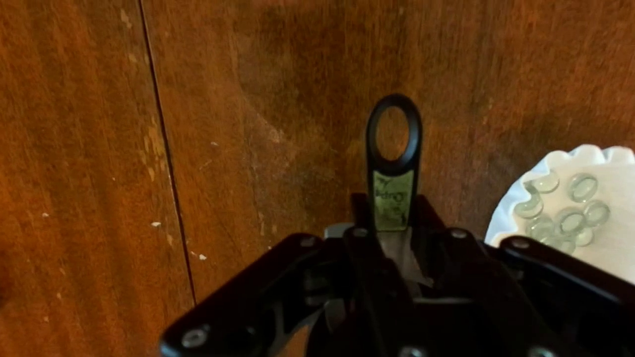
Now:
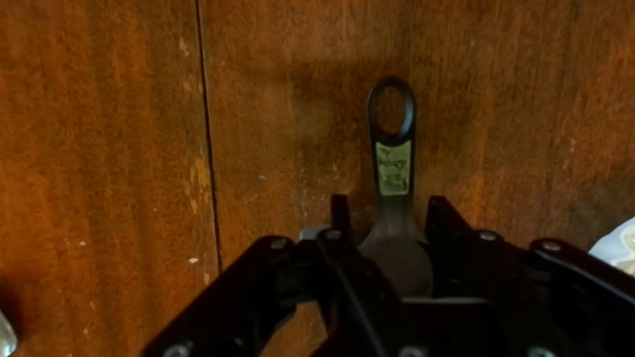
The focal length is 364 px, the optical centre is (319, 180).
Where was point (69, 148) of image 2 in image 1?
[20, 122]
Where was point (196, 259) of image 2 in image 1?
[158, 222]
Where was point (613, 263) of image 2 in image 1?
[515, 202]
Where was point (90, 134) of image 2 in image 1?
[40, 108]
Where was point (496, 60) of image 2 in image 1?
[423, 26]
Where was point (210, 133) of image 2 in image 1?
[160, 103]
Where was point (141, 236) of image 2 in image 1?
[102, 204]
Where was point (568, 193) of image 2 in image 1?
[488, 145]
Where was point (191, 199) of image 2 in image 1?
[148, 167]
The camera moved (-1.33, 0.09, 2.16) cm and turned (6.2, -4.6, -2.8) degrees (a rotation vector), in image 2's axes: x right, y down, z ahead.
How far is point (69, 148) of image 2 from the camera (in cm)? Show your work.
Match in image 1: (20, 122)
Lens distortion: small
Corrected for the turn = (20, 122) rotated by (-6.2, 4.6, 2.8) degrees = (71, 151)
Shift in y = 151 - 148 = 3 px, too small to triangulate
Estimated depth ≈ 21.7 cm
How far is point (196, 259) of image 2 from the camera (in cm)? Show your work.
Match in image 1: (158, 222)
Lens distortion: small
Corrected for the turn = (158, 222) rotated by (-6.2, 4.6, 2.8) degrees = (187, 253)
Shift in x = 187 - 196 = -9 px, too small to triangulate
Estimated depth ≈ 23.6 cm
